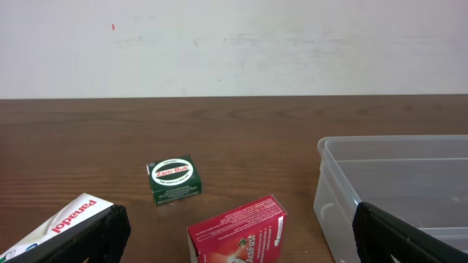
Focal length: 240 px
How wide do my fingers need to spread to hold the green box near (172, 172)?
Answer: 6.4 cm
